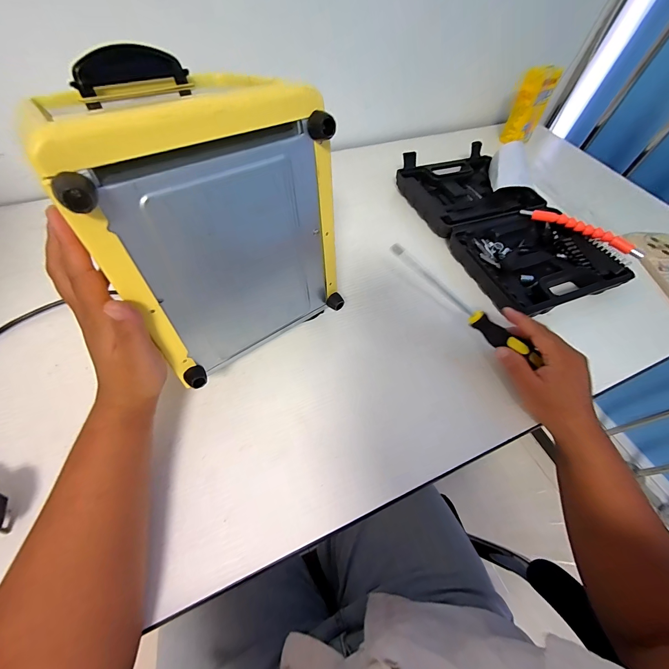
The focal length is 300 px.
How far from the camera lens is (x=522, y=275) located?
43.7 centimetres

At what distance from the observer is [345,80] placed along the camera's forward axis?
3.960 feet

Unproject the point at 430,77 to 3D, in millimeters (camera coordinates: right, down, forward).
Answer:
(331, -890, 1054)

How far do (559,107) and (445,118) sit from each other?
0.396m

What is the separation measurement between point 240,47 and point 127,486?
5.266ft

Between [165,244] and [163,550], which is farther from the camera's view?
[163,550]

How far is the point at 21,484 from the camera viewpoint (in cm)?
27.4

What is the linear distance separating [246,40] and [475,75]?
890mm

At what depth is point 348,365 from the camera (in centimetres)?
37.9

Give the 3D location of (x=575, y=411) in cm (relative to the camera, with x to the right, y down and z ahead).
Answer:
(23.3, 7.5, 29.4)

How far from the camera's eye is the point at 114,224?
182 mm

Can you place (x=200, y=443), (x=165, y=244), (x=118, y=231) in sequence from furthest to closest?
(x=200, y=443) > (x=165, y=244) > (x=118, y=231)

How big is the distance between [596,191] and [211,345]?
93.4 cm

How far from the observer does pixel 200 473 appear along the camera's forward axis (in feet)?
0.943

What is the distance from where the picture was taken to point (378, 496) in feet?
0.987

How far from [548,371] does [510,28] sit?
1.063 meters

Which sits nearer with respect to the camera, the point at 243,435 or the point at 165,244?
the point at 165,244

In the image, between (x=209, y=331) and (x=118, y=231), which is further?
(x=209, y=331)

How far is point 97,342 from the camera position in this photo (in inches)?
9.11

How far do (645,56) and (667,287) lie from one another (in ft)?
1.880

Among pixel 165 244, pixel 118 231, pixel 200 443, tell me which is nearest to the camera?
pixel 118 231

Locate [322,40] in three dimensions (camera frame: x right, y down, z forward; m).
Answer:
(-0.047, -1.135, 1.178)

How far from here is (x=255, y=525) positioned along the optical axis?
0.904 ft
